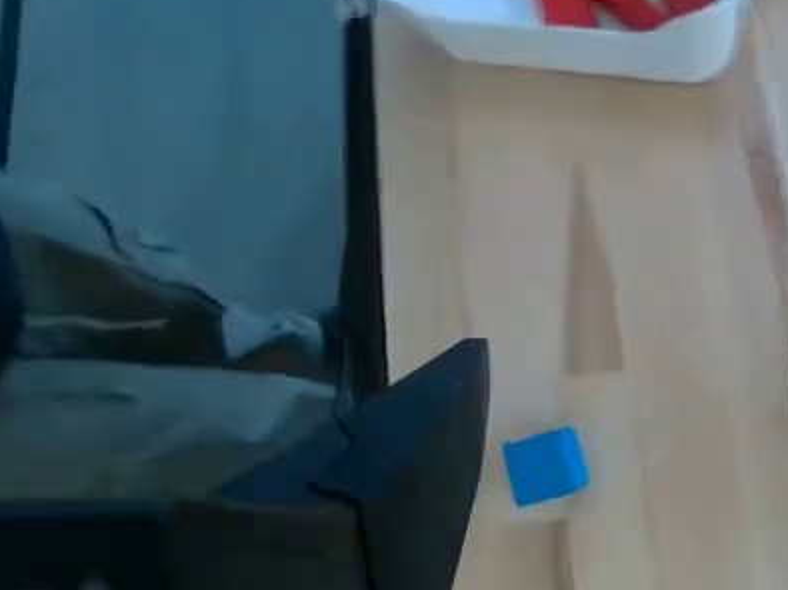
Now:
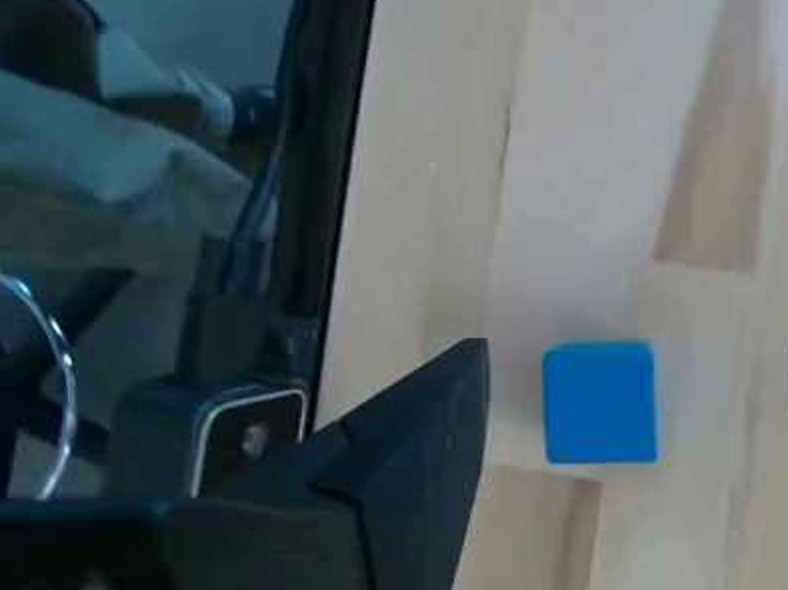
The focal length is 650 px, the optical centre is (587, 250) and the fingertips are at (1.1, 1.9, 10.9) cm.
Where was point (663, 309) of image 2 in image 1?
[576, 405]
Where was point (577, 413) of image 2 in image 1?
[527, 476]
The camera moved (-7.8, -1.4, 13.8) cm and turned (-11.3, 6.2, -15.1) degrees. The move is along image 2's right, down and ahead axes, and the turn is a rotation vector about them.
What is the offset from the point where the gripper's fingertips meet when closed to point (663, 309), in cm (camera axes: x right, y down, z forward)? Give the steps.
Match in image 1: (576, 405)
Lens distortion: small
With the camera's turn undone = (576, 405) rotated by (11.3, -6.2, 15.1) degrees = (484, 259)
Parallax in x = 484 - 663 = -179 px
Pixels from centre = 484 - 587 = -103 px
Depth = (focal length × move right - pixels from centre × move ahead) / parallax = (650 × (-7.8) - (-103) × 13.8) / (-179) = (-5070 - (-1421.4)) / (-179) = -3648.6 / (-179) = 20.4 cm
Right of the camera = (x - centre x) × depth / focal length = (663 - 587) × 20.4 / 650 = 2.4 cm
Down from the camera = (y - centre y) × depth / focal length = (309 - 250) × 20.4 / 650 = 1.9 cm
From the fingertips = (right, down, depth) - fingertips = (2.4, 1.9, 20.4) - (1.1, 1.9, 10.9) = (1.3, 0.0, 9.5) cm
Between the fingers? no
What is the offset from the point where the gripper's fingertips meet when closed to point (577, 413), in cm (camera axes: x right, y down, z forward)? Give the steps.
Match in image 1: (527, 476)
Lens distortion: small
With the camera's turn undone = (527, 476) rotated by (11.3, -6.2, 15.1) degrees = (421, 313)
Parallax in x = 421 - 577 = -156 px
Pixels from centre = 421 - 587 = -166 px
Depth = (focal length × move right - pixels from centre × move ahead) / parallax = (650 × (-7.8) - (-166) × 13.8) / (-156) = (-5070 - (-2290.8)) / (-156) = -2779.2 / (-156) = 17.8 cm
Right of the camera = (x - centre x) × depth / focal length = (577 - 587) × 17.8 / 650 = -0.3 cm
Down from the camera = (y - centre y) × depth / focal length = (413 - 250) × 17.8 / 650 = 4.5 cm
From the fingertips = (right, down, depth) - fingertips = (-0.3, 4.5, 17.8) - (1.1, 1.9, 10.9) = (-1.4, 2.6, 6.9) cm
Between the fingers? no
